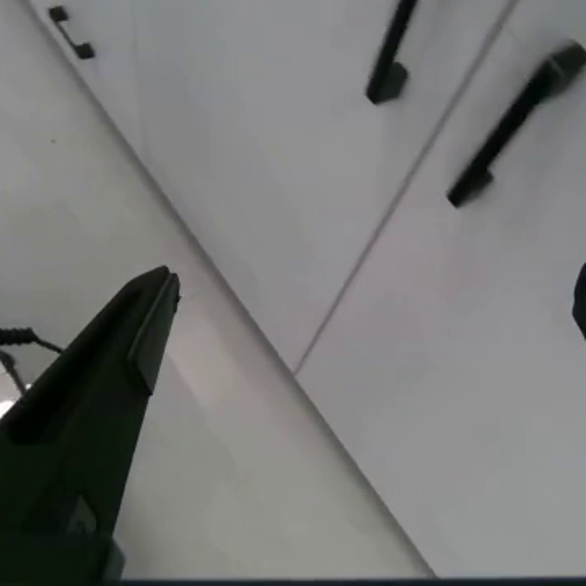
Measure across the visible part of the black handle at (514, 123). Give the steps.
Physical size ≈ 10.2 cm
Endpoints: (451, 200), (580, 45)
Apparent size = √((580 - 451)² + (200 - 45)²) = 202 px
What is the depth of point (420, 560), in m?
0.720
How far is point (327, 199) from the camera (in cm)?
46.8
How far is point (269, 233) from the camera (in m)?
0.608
